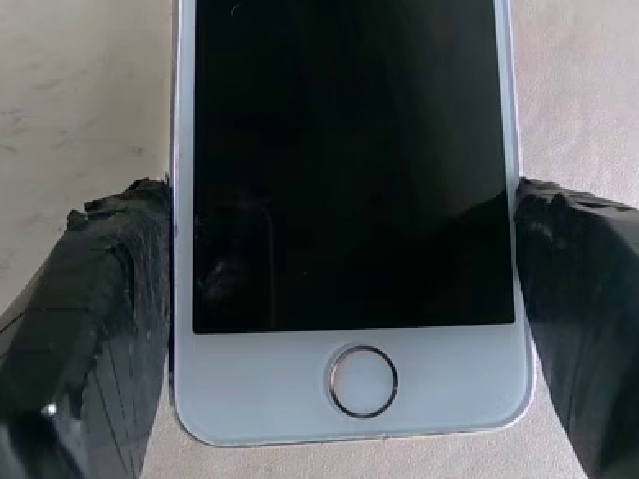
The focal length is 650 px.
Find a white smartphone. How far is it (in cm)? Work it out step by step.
Location: (344, 92)
Edge pixels: (174, 104), (515, 104)
Apparent span = 515 - 174 = 341 px
Actual span ≈ 5.4 cm
Depth = focal length * actual span / apparent span = 650 * 5.4 / 341 = 10.3 cm
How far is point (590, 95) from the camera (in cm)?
13.4
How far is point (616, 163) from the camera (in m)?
0.133
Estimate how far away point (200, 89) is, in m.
0.097
